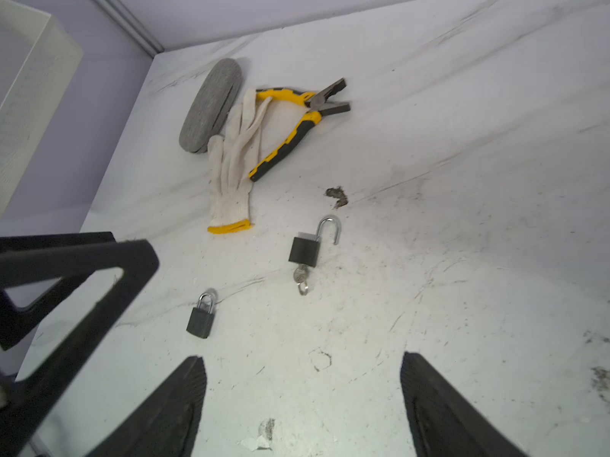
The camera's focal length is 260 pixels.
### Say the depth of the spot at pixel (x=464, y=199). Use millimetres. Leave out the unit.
255

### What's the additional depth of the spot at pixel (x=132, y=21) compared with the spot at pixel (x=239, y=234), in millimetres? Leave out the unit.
196

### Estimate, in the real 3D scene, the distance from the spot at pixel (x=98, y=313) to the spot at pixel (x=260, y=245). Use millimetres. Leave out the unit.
232

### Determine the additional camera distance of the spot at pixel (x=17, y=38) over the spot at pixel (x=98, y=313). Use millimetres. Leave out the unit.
294

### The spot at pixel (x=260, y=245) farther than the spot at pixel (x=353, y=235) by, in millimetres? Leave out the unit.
45

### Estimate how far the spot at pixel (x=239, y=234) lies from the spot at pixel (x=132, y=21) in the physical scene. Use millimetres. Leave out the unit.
559

